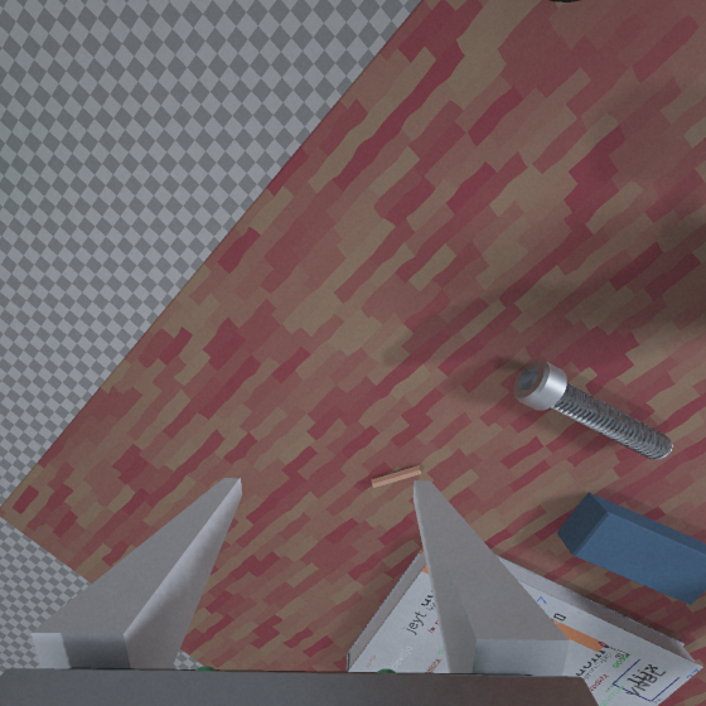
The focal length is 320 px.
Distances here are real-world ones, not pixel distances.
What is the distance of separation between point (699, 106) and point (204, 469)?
404mm

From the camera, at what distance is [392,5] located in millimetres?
711

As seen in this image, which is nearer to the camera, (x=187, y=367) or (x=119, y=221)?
(x=187, y=367)

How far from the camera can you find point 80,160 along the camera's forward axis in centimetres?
83.4

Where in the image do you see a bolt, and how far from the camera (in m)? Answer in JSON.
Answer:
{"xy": [586, 410], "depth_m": 0.207}

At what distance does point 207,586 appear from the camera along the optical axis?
298 millimetres

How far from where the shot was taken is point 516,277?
0.212 metres

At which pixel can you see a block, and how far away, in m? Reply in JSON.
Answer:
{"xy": [637, 549], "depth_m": 0.232}

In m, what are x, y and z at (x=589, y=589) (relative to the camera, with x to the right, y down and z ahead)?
(0.200, 0.200, 0.272)

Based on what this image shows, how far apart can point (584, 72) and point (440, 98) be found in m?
0.080

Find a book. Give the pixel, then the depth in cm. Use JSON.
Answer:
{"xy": [593, 628], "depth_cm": 26.0}

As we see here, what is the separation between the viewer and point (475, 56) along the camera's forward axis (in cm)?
18.2

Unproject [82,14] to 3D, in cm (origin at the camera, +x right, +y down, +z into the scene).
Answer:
(-63.1, -79.0, 75.1)

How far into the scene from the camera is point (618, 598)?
272 mm

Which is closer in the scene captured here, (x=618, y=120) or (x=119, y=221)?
(x=618, y=120)

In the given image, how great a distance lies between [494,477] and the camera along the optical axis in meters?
0.250

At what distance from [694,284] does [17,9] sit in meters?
1.379

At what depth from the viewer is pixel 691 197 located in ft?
0.635

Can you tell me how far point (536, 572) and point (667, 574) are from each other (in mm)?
87
